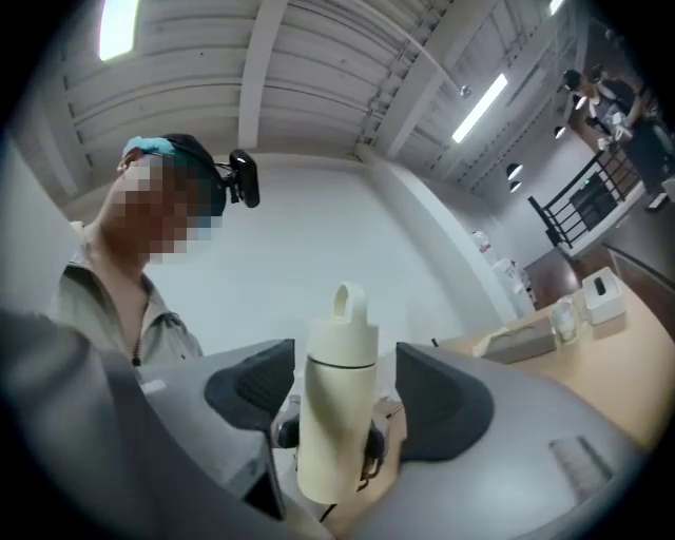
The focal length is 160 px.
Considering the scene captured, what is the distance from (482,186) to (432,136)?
3364mm

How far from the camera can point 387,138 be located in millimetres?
1548

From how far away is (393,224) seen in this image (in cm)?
137.4

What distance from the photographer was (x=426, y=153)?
2.24 meters

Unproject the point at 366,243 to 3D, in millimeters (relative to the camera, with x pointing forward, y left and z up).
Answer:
(1120, -178, 160)

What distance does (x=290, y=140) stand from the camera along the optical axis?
1.34 metres

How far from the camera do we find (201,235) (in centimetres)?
72.3

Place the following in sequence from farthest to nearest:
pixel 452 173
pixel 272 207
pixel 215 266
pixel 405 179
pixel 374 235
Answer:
pixel 452 173, pixel 405 179, pixel 374 235, pixel 272 207, pixel 215 266

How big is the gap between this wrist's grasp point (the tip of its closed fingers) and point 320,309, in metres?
0.69

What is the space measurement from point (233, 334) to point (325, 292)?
47.6 centimetres

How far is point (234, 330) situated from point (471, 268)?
5.214ft

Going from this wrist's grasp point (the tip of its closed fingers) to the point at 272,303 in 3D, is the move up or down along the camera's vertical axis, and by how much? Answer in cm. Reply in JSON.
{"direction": "down", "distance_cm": 12.3}

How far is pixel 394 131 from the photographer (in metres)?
1.43

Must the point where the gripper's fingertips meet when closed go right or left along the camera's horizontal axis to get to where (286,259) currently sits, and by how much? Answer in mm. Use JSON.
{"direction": "left", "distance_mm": 291}

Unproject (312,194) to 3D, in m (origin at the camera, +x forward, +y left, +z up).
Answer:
(1.192, 0.228, 0.562)

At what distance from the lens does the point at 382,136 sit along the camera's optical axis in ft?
5.25

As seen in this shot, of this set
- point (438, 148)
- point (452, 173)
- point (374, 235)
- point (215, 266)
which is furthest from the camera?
point (452, 173)

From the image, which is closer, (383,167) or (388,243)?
(388,243)

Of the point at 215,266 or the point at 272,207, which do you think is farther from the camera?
the point at 272,207

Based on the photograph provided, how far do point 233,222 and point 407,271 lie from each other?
1.21 m

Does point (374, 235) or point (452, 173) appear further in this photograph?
point (452, 173)

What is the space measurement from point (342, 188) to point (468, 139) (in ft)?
9.55

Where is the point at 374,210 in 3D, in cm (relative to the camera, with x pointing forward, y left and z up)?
(137.8, -30.1, 49.7)

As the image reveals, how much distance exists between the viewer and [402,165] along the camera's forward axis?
175.7 cm

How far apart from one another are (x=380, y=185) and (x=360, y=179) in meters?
0.22

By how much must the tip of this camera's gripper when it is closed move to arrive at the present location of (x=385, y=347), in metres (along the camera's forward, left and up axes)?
(0.673, -0.241, -0.384)

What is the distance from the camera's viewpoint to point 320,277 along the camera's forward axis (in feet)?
2.80
